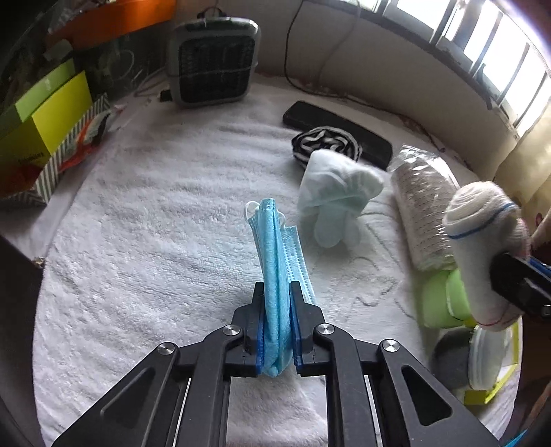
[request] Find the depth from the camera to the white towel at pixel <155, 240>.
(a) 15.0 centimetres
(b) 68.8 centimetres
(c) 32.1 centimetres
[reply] (a)
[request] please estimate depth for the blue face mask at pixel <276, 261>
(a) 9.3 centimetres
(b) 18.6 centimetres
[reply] (a)
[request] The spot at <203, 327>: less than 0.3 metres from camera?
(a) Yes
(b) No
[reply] (a)
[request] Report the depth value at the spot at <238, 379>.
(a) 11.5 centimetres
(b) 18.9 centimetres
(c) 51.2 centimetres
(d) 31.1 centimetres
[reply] (a)
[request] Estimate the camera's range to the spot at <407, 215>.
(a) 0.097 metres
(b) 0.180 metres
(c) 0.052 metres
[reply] (b)
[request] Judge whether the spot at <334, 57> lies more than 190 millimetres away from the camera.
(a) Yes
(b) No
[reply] (a)
